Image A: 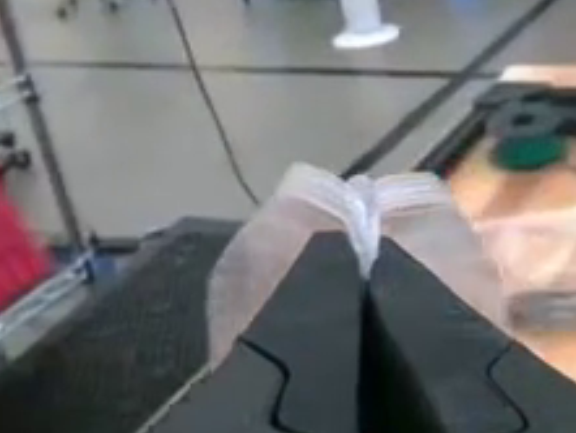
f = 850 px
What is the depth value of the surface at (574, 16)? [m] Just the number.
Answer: 3.39
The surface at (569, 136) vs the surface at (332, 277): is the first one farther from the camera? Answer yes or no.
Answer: Yes.
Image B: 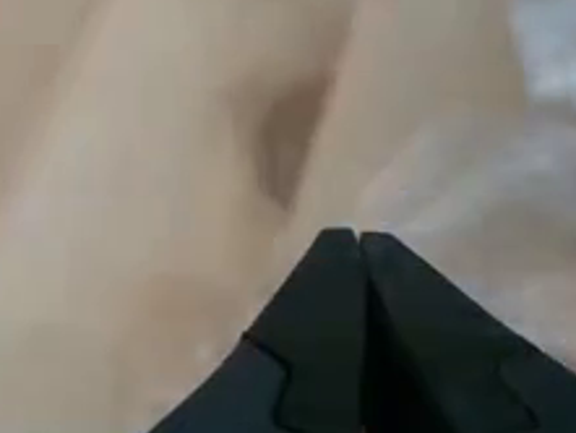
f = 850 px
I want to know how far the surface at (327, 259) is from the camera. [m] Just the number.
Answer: 0.10
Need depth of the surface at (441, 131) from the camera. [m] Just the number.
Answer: 0.14
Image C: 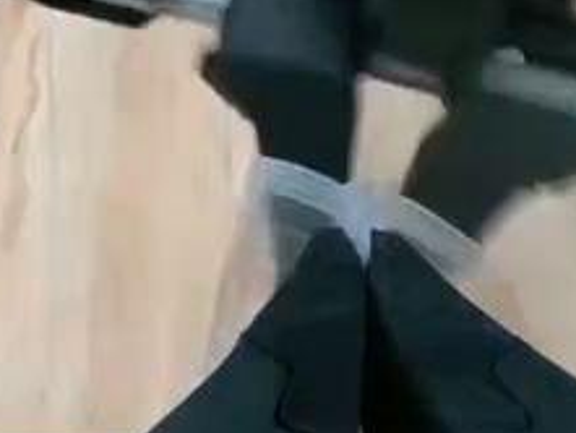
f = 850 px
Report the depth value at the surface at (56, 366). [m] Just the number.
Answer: 0.31
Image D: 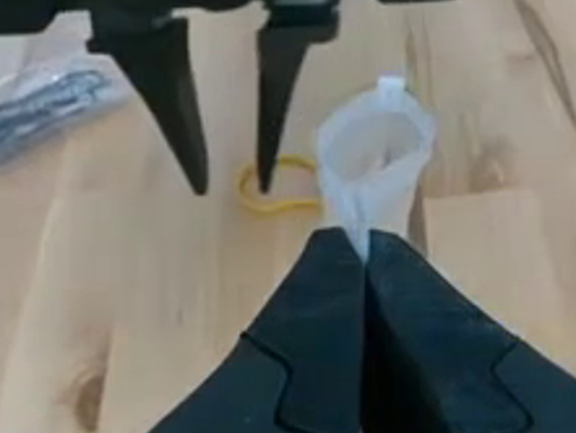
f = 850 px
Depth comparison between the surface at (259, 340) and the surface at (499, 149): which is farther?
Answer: surface at (499, 149)
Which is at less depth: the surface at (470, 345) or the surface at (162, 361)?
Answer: surface at (470, 345)
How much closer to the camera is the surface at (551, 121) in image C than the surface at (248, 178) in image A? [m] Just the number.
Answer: 2.51
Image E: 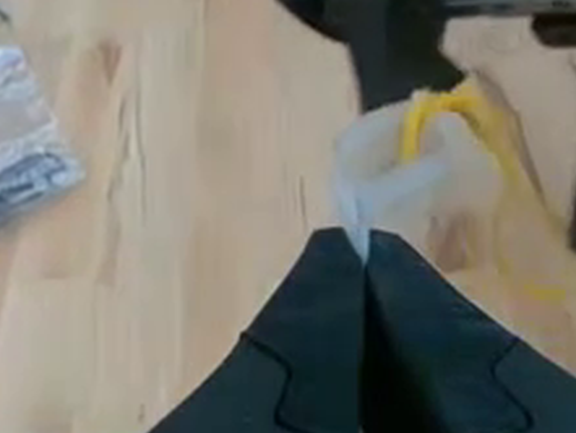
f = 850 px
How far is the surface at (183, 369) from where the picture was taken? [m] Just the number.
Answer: 0.35
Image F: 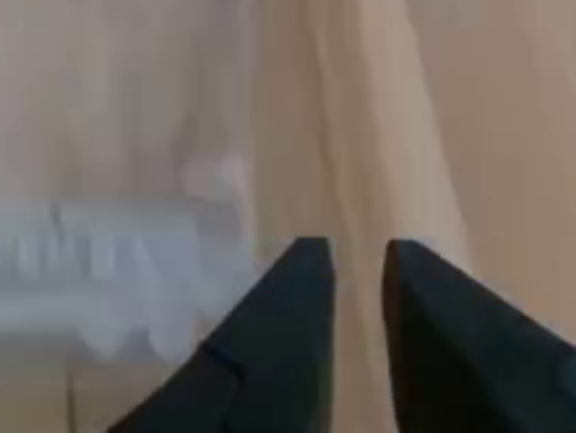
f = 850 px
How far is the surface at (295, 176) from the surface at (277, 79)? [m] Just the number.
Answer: 0.02
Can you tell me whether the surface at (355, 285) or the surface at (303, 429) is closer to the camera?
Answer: surface at (303, 429)
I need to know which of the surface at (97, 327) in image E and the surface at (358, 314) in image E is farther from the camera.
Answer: surface at (97, 327) in image E
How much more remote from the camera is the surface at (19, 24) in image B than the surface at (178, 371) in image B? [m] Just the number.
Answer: 0.03
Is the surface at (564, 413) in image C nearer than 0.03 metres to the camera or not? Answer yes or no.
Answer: No.
